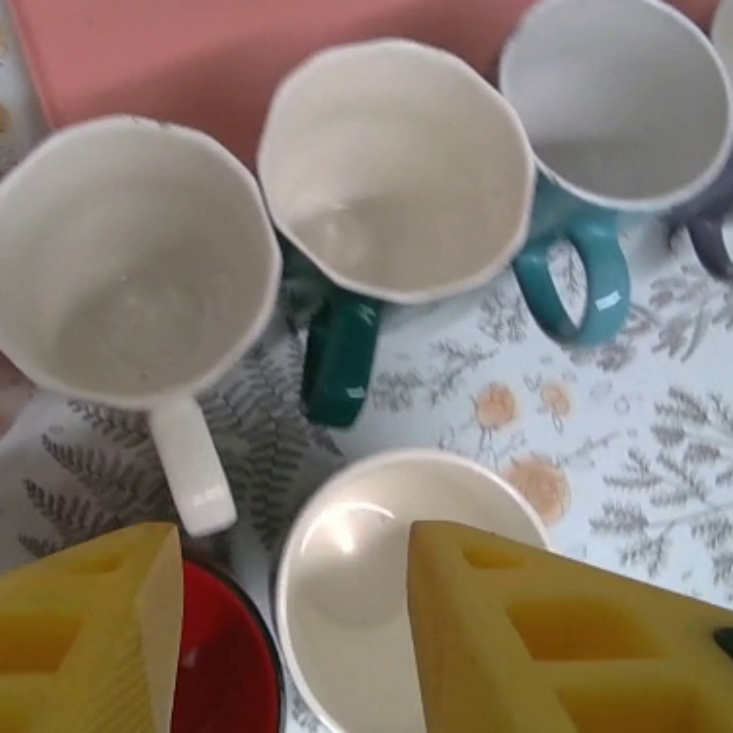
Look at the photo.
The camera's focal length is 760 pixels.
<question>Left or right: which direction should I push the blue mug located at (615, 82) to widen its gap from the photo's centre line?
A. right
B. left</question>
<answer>A</answer>
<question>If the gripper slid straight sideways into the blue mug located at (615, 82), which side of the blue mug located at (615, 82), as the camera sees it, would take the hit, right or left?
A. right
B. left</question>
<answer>B</answer>
